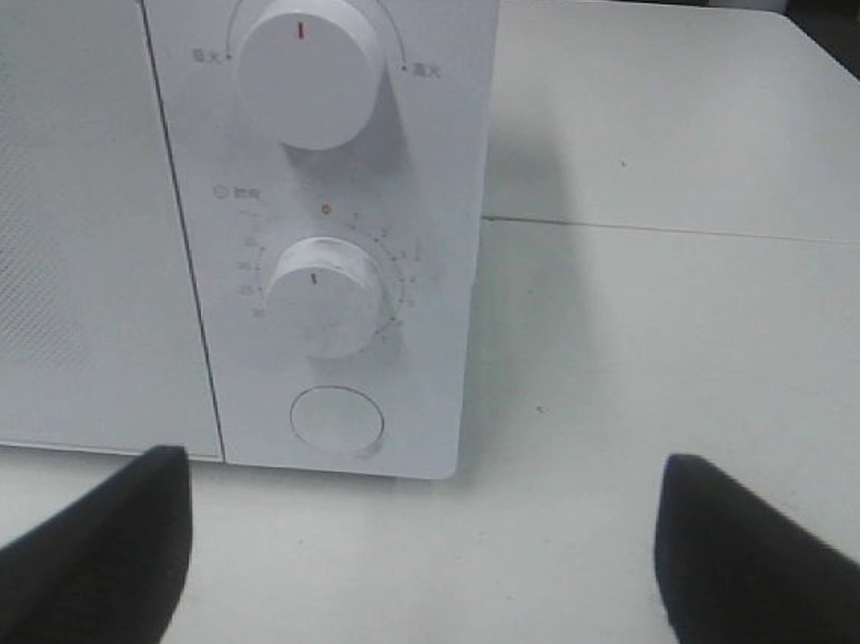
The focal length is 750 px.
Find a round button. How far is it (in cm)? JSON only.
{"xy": [337, 419], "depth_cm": 28.3}
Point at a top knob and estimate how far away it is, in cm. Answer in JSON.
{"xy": [307, 61], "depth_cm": 19.3}
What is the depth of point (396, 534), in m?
0.297
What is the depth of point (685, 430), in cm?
35.3
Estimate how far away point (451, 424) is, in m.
0.284
